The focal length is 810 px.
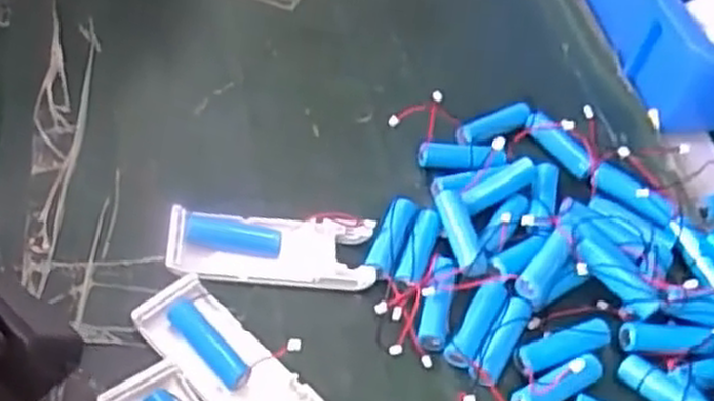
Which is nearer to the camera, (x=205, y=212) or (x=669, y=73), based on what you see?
(x=205, y=212)

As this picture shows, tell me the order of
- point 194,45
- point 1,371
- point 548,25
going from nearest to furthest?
point 1,371 → point 194,45 → point 548,25

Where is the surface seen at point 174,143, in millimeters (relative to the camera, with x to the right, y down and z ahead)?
(-105, -33, 464)

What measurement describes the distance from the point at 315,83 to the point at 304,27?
57mm

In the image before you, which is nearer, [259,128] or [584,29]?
[259,128]

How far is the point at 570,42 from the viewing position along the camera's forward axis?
55.8cm

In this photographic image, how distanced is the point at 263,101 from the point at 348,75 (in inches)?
2.36

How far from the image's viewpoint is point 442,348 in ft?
1.29

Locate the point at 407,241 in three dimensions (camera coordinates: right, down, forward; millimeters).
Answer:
(26, 22, 431)

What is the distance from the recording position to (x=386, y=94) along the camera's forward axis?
52.7cm

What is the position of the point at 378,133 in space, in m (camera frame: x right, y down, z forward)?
(0.012, -0.039, 0.490)

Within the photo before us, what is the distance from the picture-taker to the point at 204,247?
1.356ft

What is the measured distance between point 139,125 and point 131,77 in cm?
3.9

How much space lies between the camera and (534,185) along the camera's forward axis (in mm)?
462

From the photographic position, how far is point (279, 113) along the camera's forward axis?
49.0 cm

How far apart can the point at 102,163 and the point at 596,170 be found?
0.923 feet

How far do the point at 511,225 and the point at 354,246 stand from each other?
0.09m

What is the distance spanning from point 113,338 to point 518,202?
0.23 meters

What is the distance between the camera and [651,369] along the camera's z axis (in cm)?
39.9

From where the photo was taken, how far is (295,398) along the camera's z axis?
369 millimetres

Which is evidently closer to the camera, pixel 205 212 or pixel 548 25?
pixel 205 212

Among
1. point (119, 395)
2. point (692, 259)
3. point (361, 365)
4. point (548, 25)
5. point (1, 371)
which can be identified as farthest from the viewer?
point (548, 25)

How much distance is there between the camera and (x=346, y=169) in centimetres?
47.3
